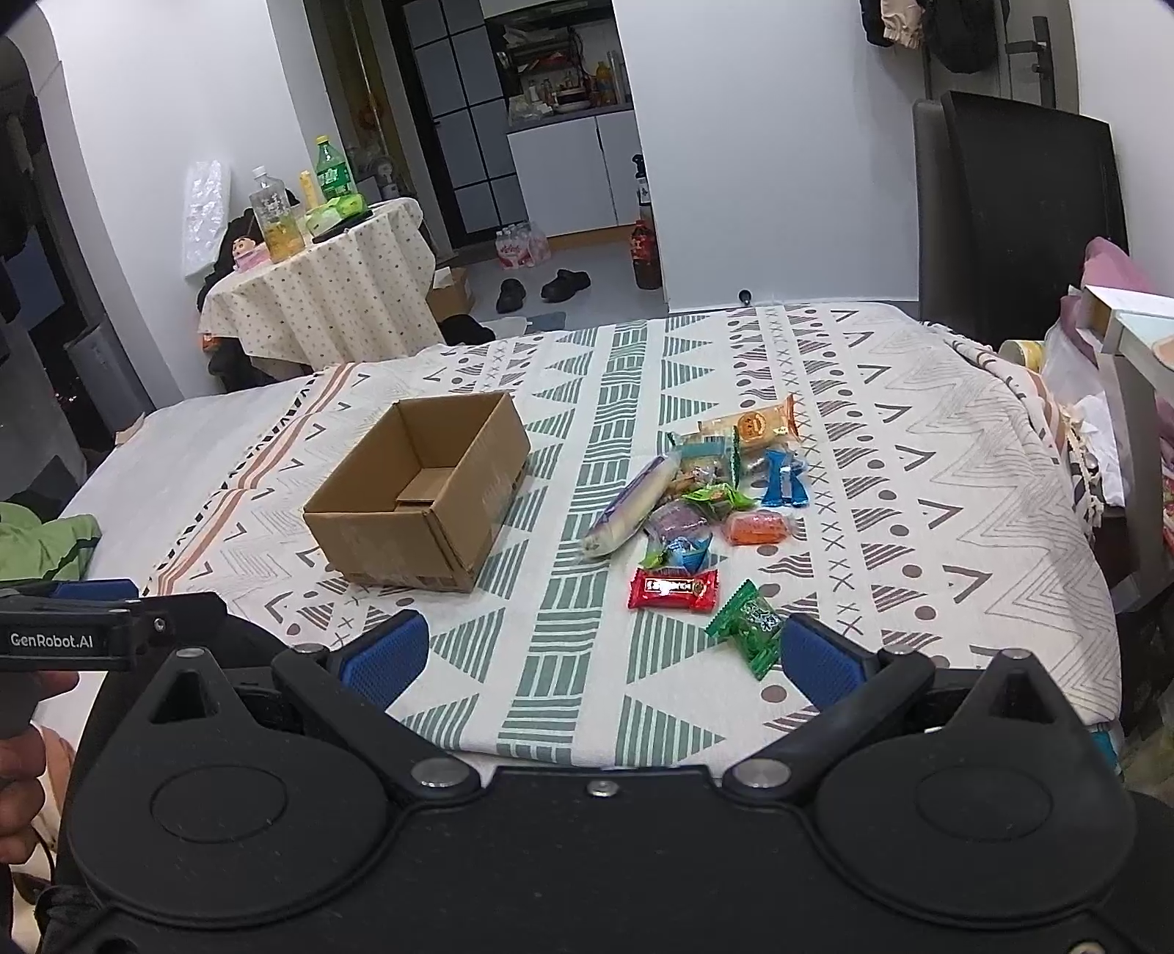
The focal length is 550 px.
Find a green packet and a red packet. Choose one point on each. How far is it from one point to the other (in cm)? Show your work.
Green packet: pixel (748, 621), depth: about 36.7 cm
Red packet: pixel (654, 588), depth: about 42.8 cm
Gap across the image: about 6.3 cm
Depth gap = 42.8 - 36.7 = 6.1 cm
Straight-line distance = sqrt(gap across the image^2 + depth gap^2) = sqrt(6.3^2 + 6.1^2) = 8.8 cm
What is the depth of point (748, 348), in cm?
72.6
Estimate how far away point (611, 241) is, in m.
2.78
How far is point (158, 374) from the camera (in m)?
1.46
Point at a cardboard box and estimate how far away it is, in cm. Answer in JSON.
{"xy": [397, 534], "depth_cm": 43.6}
